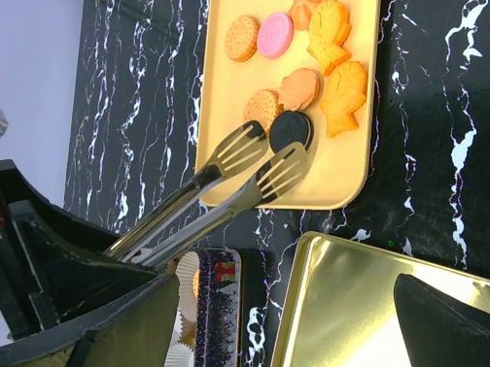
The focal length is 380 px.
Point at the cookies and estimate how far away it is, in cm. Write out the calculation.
Location: (315, 53)
Endpoints: (310, 36), (347, 37)
Apparent span = √((347 - 310)² + (37 - 36)²) = 37 px
Physical span ≈ 3.3 cm
Depth = focal length × physical span / apparent span = 380 × 3.3 / 37 = 33.9 cm
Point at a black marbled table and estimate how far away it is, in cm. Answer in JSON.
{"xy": [480, 141], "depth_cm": 26.2}
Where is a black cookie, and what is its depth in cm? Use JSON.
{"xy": [291, 128], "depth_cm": 35.4}
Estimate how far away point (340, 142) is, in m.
0.331
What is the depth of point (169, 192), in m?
0.499
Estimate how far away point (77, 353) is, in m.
0.079
